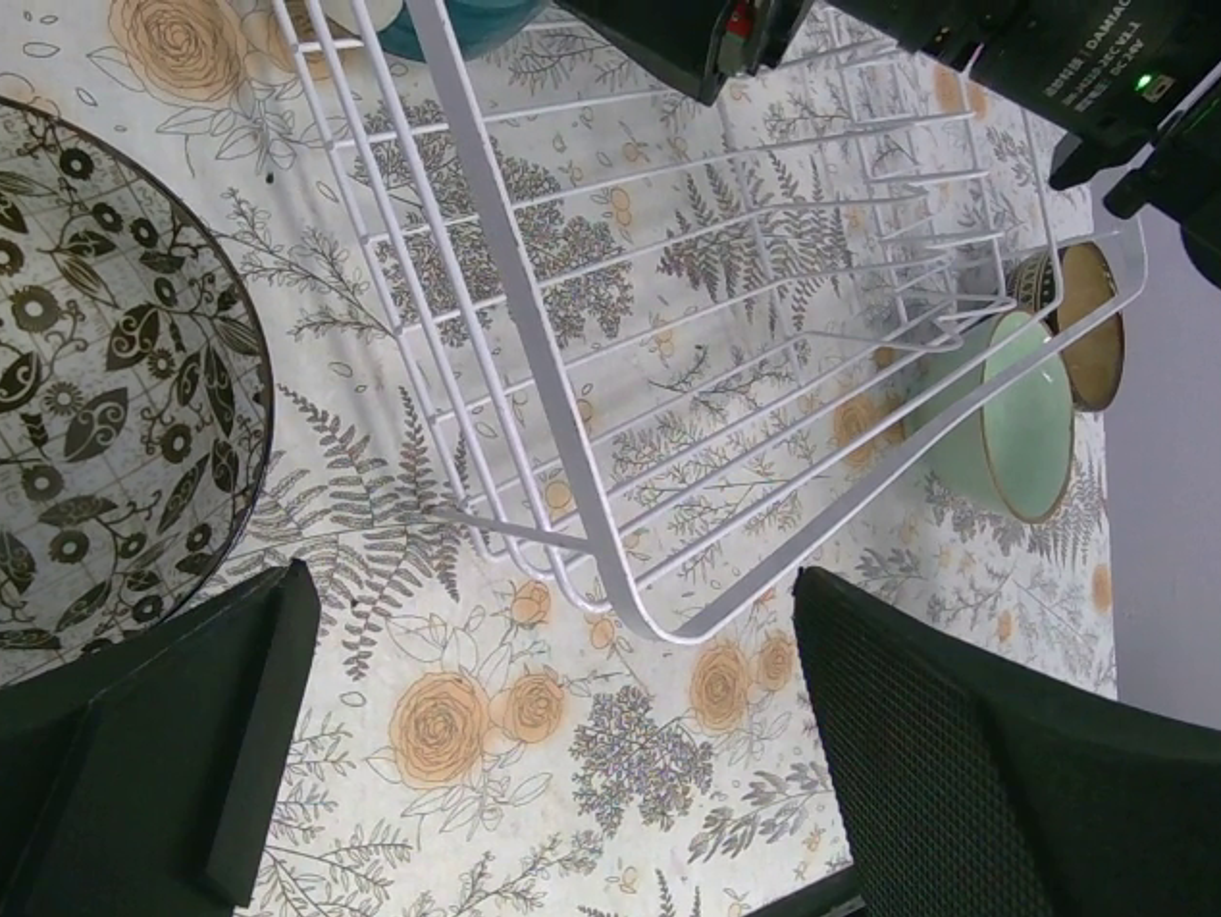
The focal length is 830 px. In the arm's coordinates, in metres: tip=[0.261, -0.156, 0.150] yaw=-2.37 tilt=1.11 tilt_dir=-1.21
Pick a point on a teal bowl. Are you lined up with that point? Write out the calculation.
Teal bowl: pixel (1029, 471)
Going straight down, the gripper lands at: (272, 562)
Error right in the image ≈ 0.428 m
Error up in the image ≈ 0.048 m
Image right, in the arm's axes = (cos(yaw), sin(yaw)) = (cos(-2.37), sin(-2.37)) = (-0.717, -0.697)
Image up, in the arm's axes = (-sin(yaw), cos(yaw)) = (0.697, -0.717)
Move = error right × image right + error up × image up = 0.428 × (-0.717, -0.697) + 0.048 × (0.697, -0.717) = (-0.273, -0.333) m
Target = tip + move = (0.261, -0.156) + (-0.273, -0.333) = (-0.012, -0.489) m
Length of the move = √((-0.273)² + (-0.333)²) = 0.431 m
Lined up (within 0.02 m)? 0.431 ≥ 0.02, so no
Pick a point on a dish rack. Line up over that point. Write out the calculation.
Dish rack: pixel (565, 540)
Going straight down, the gripper lands at: (272, 562)
Error right in the image ≈ 0.042 m
Error up in the image ≈ 0.007 m
Image right, in the arm's axes = (cos(yaw), sin(yaw)) = (cos(-2.37), sin(-2.37)) = (-0.717, -0.697)
Image up, in the arm's axes = (-sin(yaw), cos(yaw)) = (0.697, -0.717)
Move = error right × image right + error up × image up = 0.042 × (-0.717, -0.697) + 0.007 × (0.697, -0.717) = (-0.025, -0.034) m
Target = tip + move = (0.261, -0.156) + (-0.025, -0.034) = (0.236, -0.190) m
Length of the move = √((-0.025)² + (-0.034)²) = 0.042 m
Lined up to begin with (within 0.02 m)? 0.042 ≥ 0.02, so no
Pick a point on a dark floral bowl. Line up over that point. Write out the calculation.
Dark floral bowl: pixel (8, 384)
Going straight down, the gripper lands at: (272, 562)
Error right in the image ≈ -0.075 m
Error up in the image ≈ 0.044 m
Image right, in the arm's axes = (cos(yaw), sin(yaw)) = (cos(-2.37), sin(-2.37)) = (-0.717, -0.697)
Image up, in the arm's axes = (-sin(yaw), cos(yaw)) = (0.697, -0.717)
Move = error right × image right + error up × image up = -0.075 × (-0.717, -0.697) + 0.044 × (0.697, -0.717) = (0.084, 0.021) m
Target = tip + move = (0.261, -0.156) + (0.084, 0.021) = (0.345, -0.135) m
Length of the move = √(0.084² + 0.021²) = 0.087 m
Lined up to begin with (within 0.02 m)? 0.087 ≥ 0.02, so no
